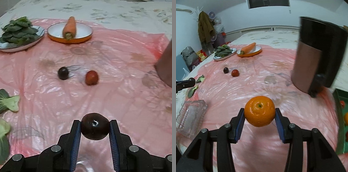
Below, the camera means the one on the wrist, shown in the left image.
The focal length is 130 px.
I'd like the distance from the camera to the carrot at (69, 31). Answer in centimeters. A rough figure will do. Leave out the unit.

38

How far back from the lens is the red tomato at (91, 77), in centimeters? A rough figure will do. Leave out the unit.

29

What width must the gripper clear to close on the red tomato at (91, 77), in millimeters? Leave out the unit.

31

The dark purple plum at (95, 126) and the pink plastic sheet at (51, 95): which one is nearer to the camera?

dark purple plum

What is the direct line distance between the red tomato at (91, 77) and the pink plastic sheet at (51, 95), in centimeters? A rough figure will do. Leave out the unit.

10

